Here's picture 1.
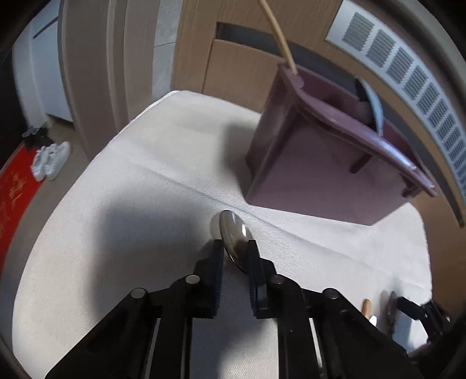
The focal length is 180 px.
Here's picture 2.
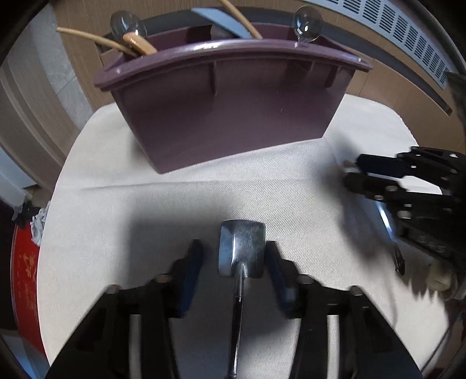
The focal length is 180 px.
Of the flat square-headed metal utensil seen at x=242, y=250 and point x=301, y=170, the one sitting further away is point x=301, y=170.
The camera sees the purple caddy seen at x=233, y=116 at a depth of 11.4 centimeters.
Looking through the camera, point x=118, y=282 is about 10.8 centimeters away.
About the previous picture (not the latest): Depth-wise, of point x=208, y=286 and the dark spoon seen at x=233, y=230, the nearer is point x=208, y=286.
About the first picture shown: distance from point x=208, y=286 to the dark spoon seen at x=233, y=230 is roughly 5.5 centimeters
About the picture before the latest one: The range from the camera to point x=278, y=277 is 8.2 centimeters.
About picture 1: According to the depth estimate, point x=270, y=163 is 11.4 centimeters from the camera.
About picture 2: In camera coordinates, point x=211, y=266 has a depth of 11.9 centimeters.
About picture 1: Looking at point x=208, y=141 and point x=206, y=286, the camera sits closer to point x=206, y=286.
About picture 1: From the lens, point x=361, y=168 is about 9.9 centimeters away.
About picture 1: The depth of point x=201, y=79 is 23.5 centimeters.
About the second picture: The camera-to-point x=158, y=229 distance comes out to 12.9 centimeters.
